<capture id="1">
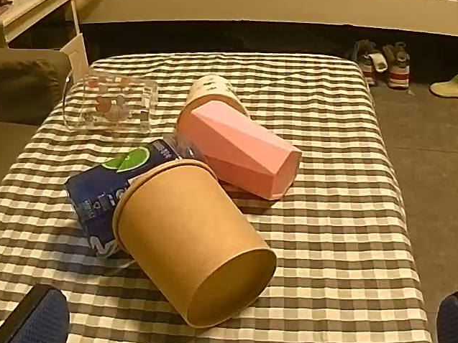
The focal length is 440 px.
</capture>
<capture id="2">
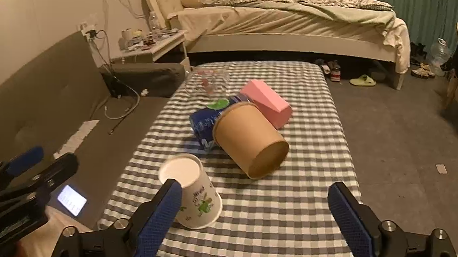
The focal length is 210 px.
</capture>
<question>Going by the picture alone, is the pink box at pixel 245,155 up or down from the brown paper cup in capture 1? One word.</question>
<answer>Up.</answer>
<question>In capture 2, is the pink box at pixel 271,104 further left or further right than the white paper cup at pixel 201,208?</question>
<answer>Right.</answer>
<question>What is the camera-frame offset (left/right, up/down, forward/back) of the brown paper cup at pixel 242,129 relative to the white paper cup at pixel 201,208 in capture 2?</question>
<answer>Right 4.6 centimeters, then up 9.2 centimeters, then forward 5.8 centimeters.</answer>
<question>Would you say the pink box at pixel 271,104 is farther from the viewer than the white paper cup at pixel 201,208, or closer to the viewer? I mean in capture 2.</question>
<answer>Farther.</answer>
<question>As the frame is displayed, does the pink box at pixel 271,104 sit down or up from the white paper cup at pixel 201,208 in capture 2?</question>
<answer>Up.</answer>
